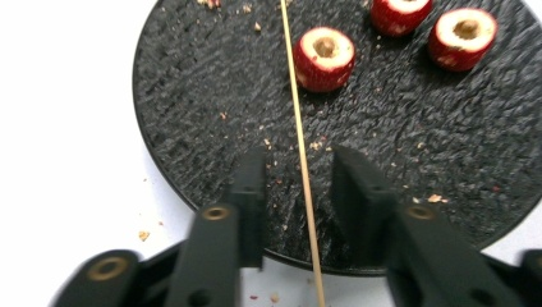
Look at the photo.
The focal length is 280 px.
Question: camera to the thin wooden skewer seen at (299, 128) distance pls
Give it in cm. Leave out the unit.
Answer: 13.5

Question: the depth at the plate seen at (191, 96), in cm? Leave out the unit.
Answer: 13.5

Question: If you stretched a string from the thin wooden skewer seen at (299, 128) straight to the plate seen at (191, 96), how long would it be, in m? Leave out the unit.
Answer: 0.055

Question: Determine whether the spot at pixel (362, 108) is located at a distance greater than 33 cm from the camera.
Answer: no

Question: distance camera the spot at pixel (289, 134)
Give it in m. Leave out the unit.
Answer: 0.134

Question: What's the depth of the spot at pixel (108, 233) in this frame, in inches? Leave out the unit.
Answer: 5.0

